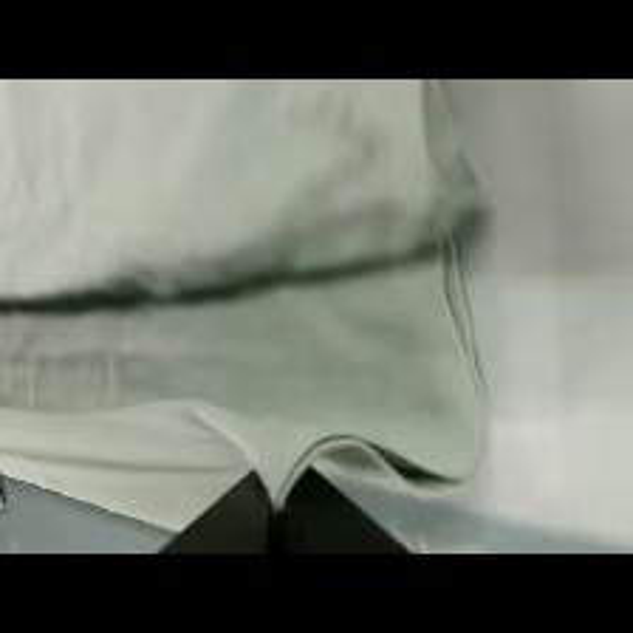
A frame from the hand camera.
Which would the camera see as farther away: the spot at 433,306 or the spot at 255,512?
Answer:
The spot at 433,306.
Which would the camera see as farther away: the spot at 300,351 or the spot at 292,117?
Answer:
The spot at 300,351.
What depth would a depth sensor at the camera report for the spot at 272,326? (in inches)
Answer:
Approx. 10.2 inches.
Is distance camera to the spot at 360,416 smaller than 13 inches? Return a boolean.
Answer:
True
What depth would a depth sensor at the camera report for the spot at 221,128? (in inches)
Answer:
Approx. 9.5 inches.
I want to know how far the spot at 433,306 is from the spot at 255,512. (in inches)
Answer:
Approx. 3.8 inches.
